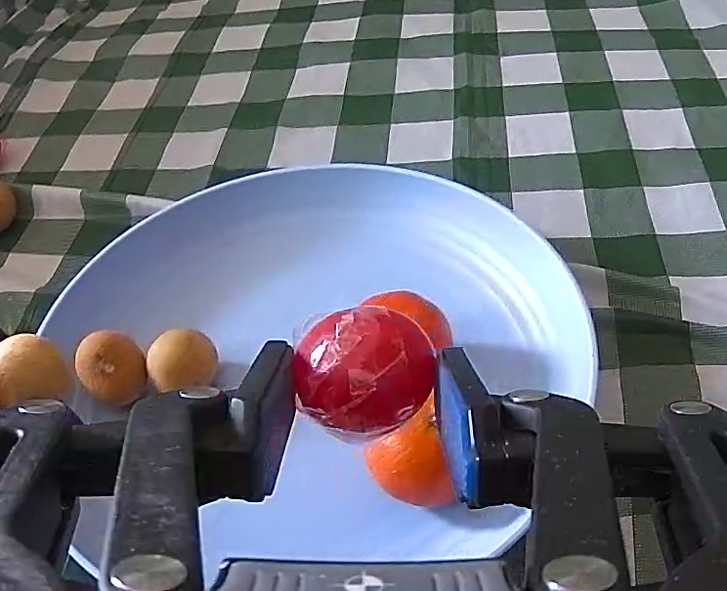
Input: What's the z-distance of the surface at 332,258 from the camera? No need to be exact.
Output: 30 cm
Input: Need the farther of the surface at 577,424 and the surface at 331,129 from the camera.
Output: the surface at 331,129
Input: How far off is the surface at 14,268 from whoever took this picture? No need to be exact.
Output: 32 cm
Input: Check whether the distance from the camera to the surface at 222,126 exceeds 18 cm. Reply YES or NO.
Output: YES
